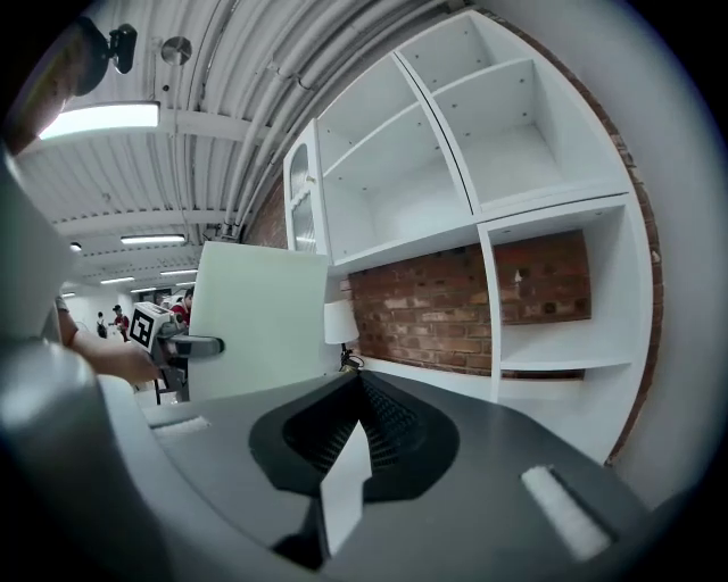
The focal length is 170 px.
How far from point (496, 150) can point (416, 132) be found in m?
0.254

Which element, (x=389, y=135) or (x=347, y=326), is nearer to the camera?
(x=389, y=135)

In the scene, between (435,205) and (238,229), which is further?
(238,229)

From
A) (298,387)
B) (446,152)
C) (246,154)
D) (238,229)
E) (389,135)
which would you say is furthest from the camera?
(238,229)

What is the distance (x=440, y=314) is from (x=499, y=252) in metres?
0.298

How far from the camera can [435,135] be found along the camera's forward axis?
37.3 cm

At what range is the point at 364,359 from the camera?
0.819 m

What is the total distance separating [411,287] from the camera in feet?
2.261

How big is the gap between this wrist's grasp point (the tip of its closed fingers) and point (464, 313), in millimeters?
575

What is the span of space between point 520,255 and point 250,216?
10.936 feet

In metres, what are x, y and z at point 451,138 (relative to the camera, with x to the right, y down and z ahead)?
(0.172, -0.296, 0.250)

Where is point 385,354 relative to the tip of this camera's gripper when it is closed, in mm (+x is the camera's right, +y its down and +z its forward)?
(116, 274, 721)

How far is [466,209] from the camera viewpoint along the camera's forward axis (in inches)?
10.31

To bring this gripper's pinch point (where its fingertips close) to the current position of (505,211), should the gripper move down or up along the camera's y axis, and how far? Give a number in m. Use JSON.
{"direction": "up", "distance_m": 0.177}

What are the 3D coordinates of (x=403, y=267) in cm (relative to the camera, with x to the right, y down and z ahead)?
(16.6, -8.9, 70.3)

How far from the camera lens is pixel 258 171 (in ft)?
4.478

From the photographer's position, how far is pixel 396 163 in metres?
0.499

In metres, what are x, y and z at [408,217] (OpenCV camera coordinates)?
(0.166, -0.260, 0.589)

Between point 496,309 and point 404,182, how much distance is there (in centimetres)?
55.3

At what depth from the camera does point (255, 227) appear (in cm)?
228.7

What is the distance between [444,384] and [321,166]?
35.44 inches

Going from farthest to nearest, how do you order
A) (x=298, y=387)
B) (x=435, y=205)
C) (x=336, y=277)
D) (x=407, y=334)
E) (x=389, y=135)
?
(x=336, y=277)
(x=407, y=334)
(x=435, y=205)
(x=389, y=135)
(x=298, y=387)

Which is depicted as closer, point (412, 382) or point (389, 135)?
point (412, 382)

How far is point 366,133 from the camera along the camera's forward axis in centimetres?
64.0

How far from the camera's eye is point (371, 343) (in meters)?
0.884

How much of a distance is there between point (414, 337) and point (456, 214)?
499 millimetres

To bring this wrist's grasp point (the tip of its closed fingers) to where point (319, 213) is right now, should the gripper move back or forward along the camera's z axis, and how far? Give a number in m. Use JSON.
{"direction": "forward", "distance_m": 0.425}
